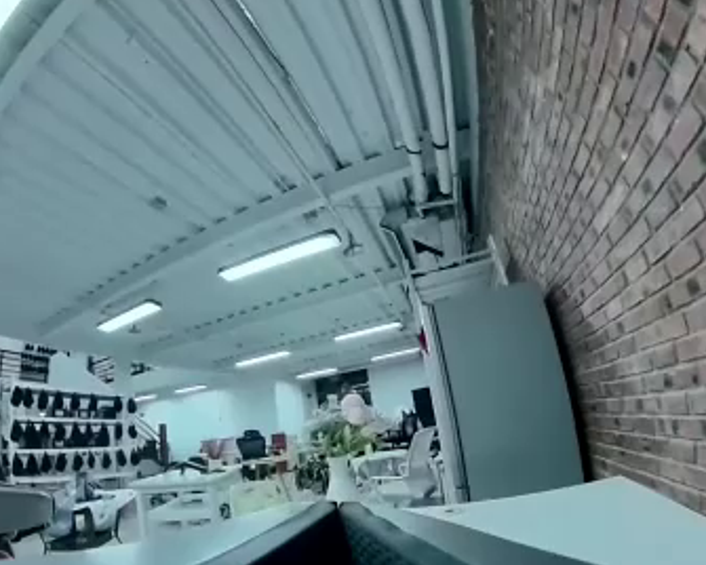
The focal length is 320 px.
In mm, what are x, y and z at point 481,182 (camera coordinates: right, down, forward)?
(870, -700, 2139)

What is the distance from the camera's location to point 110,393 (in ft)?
13.256

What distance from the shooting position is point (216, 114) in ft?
6.256

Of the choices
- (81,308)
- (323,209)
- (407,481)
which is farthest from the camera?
(81,308)

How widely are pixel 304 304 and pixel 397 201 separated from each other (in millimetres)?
1959

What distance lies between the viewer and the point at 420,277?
208.1cm

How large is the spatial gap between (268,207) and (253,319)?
2117 mm

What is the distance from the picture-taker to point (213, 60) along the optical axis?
62.88 inches

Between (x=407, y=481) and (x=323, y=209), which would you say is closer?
(x=407, y=481)

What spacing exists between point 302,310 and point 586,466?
364.1cm

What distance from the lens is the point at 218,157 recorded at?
220.8 cm

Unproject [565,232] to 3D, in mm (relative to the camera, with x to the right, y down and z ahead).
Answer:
(770, -204, 1074)

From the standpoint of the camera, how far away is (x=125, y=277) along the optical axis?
122.17 inches

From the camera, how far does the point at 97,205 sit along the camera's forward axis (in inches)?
88.63

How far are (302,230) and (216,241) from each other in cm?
81.1

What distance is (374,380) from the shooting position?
4.356 m

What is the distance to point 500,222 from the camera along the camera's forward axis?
76.78 inches

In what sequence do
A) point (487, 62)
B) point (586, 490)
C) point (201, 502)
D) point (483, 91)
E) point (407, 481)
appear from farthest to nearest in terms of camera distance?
1. point (407, 481)
2. point (201, 502)
3. point (483, 91)
4. point (487, 62)
5. point (586, 490)

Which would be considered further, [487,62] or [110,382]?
[110,382]

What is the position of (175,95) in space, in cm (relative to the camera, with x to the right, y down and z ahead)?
(-103.6, -116.8, 171.8)

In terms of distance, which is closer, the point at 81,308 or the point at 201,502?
the point at 201,502

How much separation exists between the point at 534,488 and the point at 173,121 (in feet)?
9.086

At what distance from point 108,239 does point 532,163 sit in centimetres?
332.8
